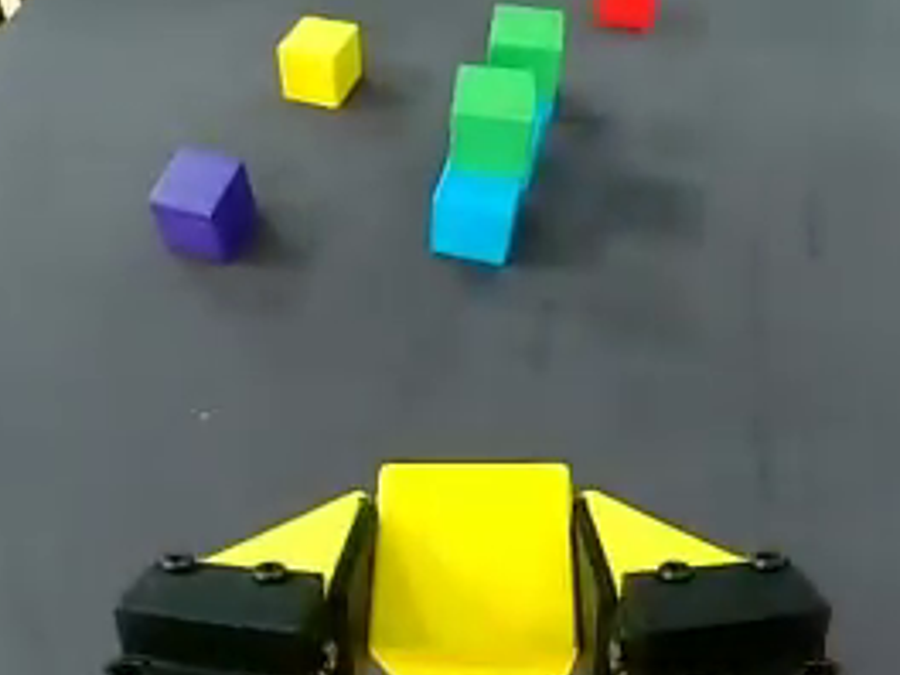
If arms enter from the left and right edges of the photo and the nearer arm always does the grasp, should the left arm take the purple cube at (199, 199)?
yes

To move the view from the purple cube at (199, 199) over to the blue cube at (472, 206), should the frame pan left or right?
right

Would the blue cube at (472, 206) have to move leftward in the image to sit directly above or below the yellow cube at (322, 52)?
yes

